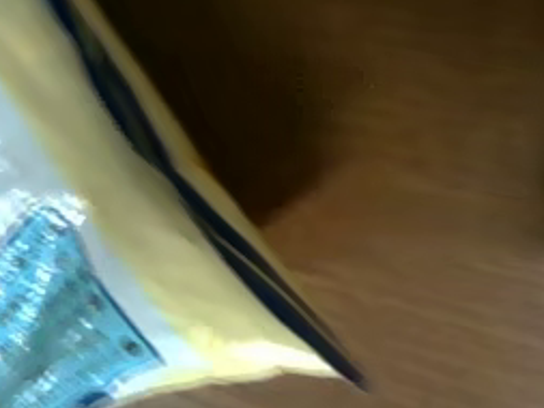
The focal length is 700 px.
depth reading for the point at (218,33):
5 inches
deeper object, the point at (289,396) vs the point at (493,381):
The point at (289,396)
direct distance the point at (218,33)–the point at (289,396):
3 inches
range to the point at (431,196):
5 inches
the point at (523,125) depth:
4 inches
